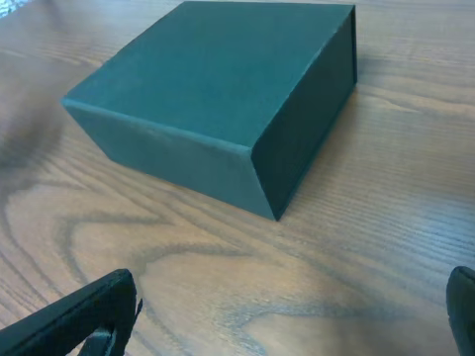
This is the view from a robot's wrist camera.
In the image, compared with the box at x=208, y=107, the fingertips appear lower.
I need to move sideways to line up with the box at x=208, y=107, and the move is 0.06 meters to the left.
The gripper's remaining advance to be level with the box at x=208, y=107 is 0.15 meters.
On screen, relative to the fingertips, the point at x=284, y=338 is lower.
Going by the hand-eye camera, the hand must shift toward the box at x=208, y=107 up.
